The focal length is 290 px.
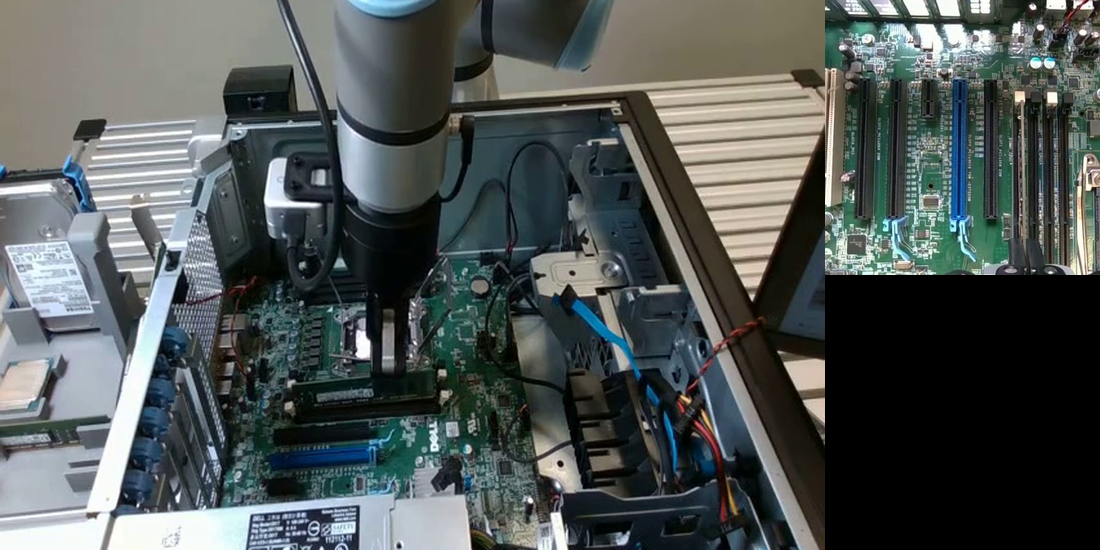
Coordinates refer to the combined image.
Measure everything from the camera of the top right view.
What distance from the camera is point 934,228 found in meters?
0.195

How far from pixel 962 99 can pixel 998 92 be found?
0.085 ft

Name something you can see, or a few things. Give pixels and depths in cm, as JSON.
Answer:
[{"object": "ram", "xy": [1021, 165], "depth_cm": 19.1}]

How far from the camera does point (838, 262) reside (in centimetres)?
19.8

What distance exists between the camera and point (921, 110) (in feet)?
0.638

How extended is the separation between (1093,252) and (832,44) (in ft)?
0.743

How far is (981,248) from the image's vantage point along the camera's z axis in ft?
0.627

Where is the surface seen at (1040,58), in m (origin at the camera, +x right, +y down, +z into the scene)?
(0.055, -0.055, 0.199)

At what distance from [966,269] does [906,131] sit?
0.100 metres

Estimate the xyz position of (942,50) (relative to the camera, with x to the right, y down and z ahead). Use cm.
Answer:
(-1.4, -6.0, 20.5)

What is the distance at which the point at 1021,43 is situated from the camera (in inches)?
7.91

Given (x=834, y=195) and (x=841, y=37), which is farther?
(x=841, y=37)

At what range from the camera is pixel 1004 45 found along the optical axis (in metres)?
0.202

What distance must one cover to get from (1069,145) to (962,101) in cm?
7.8

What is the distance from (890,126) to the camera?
19.9cm

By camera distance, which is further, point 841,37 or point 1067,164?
point 841,37

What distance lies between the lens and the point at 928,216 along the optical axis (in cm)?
19.6
